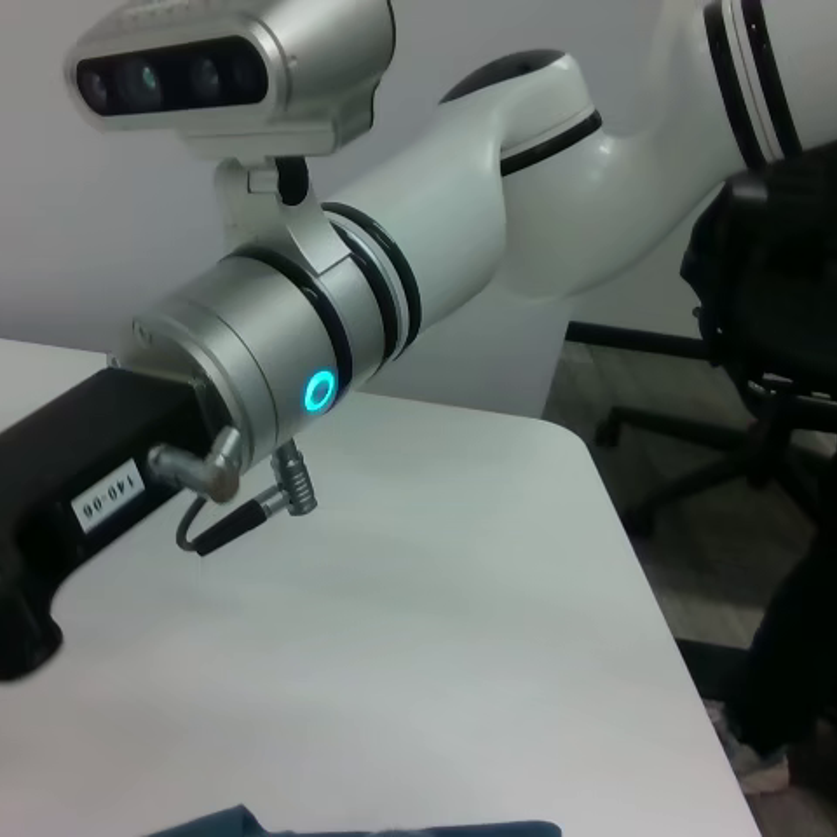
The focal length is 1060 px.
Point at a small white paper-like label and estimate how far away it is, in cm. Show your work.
Location: (115, 489)
Edges: (77, 519), (139, 474)
Apparent size = √((139 - 77)² + (519 - 474)²) = 77 px
Actual size ≈ 2.0 cm
Distance = focal length · actual size / apparent size = 1060 · 2.0 / 77 = 27.5 cm
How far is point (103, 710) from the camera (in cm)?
39.9
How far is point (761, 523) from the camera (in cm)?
223.5
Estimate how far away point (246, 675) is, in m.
0.427
